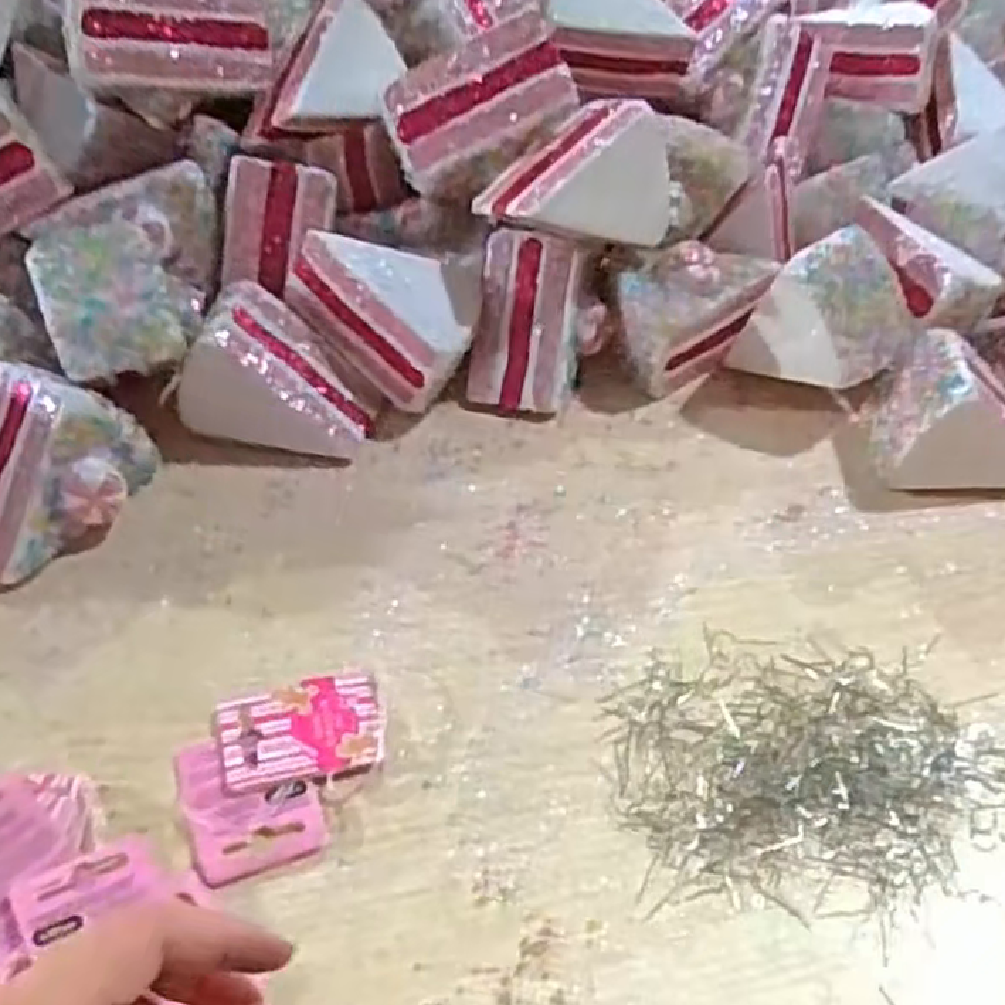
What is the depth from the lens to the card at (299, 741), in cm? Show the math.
Opposite edges: (217, 753), (384, 714)
Real size across the view ≈ 6.7 cm
Apparent size = √((384 − 217)² + (753 − 714)²) = 171 px
Focal length ≈ 1050 px
Distance from the camera = focal length × real size / apparent size = 1050 × 6.7 / 171 = 41.1 cm
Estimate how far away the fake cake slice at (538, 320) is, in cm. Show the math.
Opposite edges: (543, 231), (511, 414)
Real size across the view ≈ 9.4 cm
Apparent size = √((543 − 511)² + (414 − 231)²) = 186 px
Distance from the camera = focal length × real size / apparent size = 1050 × 9.4 / 186 = 53.1 cm
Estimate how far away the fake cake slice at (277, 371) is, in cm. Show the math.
Opposite edges: (191, 345), (367, 437)
Real size across the view ≈ 9.3 cm
Apparent size = √((367 − 191)² + (437 − 345)²) = 199 px
Distance from the camera = focal length × real size / apparent size = 1050 × 9.3 / 199 = 49.1 cm
